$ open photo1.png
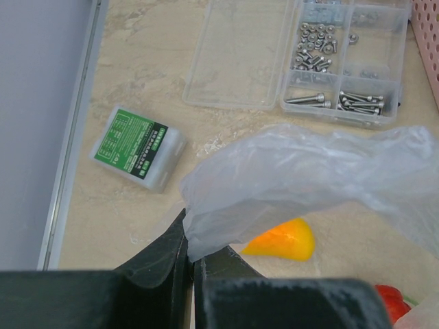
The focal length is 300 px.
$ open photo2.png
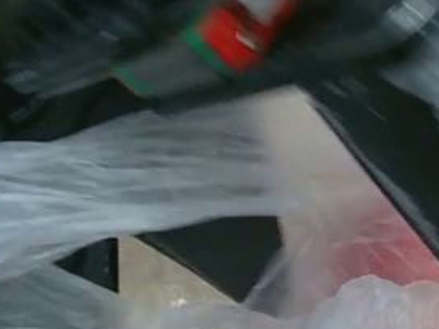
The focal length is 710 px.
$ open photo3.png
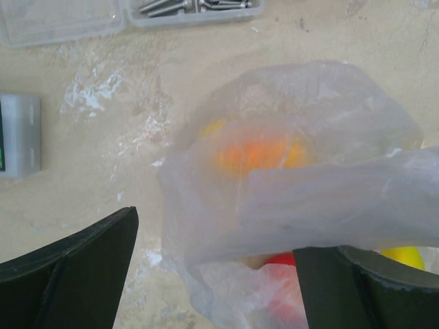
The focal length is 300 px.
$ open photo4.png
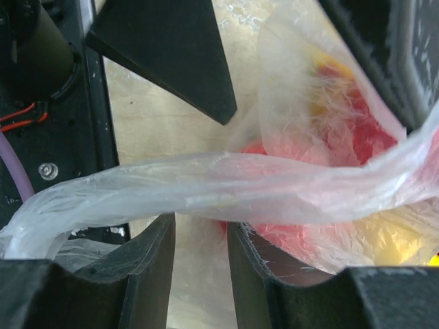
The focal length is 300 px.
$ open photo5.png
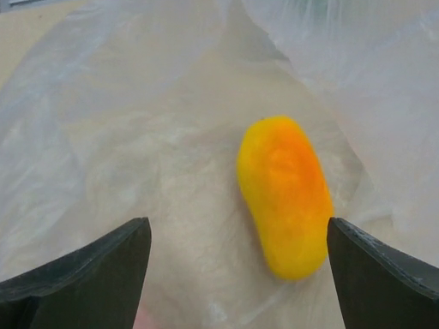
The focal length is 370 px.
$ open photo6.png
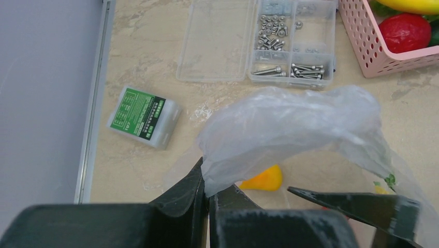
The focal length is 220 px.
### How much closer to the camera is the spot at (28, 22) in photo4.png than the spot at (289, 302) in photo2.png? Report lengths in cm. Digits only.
4.8

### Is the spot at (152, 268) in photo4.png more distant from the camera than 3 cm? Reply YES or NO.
YES

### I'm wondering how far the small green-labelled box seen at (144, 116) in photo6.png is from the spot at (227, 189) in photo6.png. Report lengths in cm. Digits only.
31.5

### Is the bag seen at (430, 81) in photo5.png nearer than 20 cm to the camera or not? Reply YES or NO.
NO

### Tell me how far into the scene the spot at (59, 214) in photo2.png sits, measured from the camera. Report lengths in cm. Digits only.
18.2

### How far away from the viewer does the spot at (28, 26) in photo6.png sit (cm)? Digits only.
37.8

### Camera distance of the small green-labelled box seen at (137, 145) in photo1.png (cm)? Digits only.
37.9

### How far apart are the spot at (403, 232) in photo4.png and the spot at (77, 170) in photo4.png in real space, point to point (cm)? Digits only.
20.9

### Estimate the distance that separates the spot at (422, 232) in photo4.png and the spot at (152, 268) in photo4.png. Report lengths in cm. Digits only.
12.9

